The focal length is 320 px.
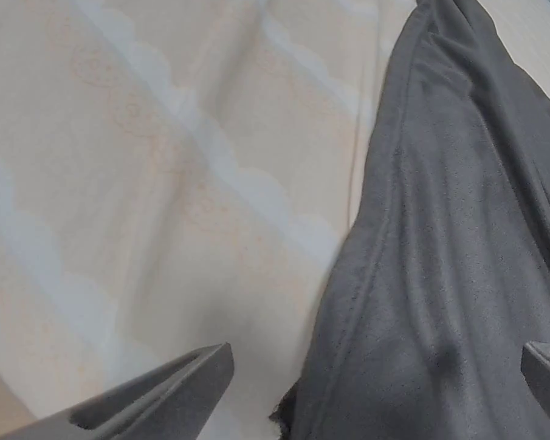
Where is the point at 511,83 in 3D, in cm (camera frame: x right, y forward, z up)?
(18.9, 19.5, 11.5)

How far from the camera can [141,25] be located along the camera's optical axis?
134mm

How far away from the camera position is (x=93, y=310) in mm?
98

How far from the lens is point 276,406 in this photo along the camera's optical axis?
99 millimetres

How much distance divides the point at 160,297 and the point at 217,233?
0.095 feet

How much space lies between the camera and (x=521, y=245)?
0.472 feet

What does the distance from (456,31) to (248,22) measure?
18.1 cm

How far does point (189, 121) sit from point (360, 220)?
8.0 cm

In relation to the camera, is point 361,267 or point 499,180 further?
point 499,180

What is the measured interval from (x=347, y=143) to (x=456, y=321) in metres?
0.097

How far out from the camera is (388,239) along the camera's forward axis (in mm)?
130

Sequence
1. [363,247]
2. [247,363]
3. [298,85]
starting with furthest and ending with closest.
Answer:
[298,85] → [363,247] → [247,363]

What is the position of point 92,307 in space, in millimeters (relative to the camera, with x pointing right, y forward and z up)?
(-59, 98, -28)

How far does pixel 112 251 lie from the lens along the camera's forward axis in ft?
0.341

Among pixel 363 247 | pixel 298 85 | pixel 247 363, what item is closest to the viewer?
pixel 247 363

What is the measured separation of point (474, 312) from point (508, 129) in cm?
13.6

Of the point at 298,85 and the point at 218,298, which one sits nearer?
the point at 218,298

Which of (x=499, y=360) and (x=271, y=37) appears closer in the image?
(x=499, y=360)

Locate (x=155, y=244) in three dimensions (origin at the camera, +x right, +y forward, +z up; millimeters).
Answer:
(-40, 108, -8)

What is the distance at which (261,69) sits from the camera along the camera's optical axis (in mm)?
145

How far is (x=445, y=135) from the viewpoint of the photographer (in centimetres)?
16.3

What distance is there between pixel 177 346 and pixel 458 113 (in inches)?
7.89

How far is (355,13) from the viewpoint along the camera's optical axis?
0.601 ft
